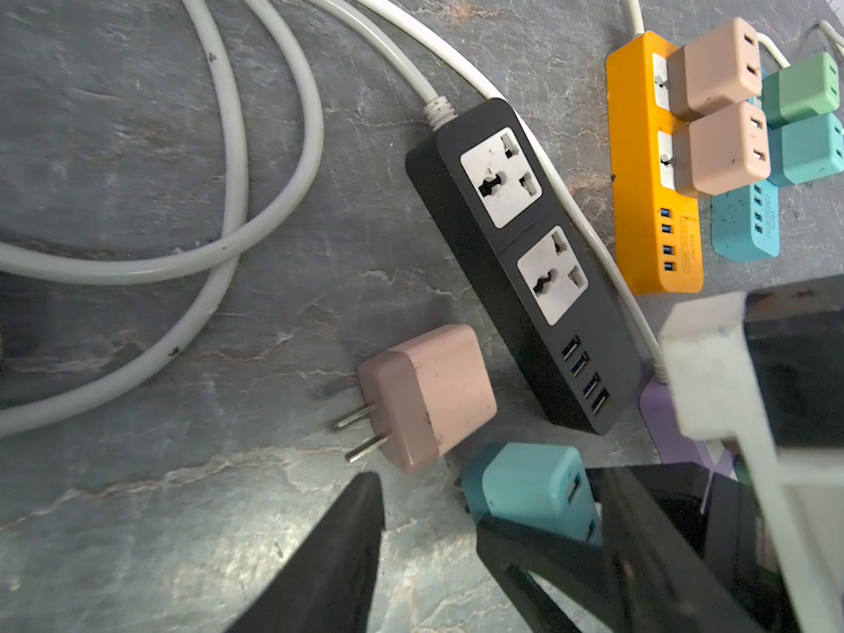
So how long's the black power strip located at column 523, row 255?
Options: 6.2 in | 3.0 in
6.2 in
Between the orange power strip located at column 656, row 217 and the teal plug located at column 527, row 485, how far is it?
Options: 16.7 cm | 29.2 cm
16.7 cm
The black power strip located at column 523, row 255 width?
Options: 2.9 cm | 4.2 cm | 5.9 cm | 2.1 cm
5.9 cm
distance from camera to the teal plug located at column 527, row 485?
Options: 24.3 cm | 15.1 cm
15.1 cm
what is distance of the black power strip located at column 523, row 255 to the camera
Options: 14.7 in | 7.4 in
7.4 in
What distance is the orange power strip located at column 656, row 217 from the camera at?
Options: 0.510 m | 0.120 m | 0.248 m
0.248 m
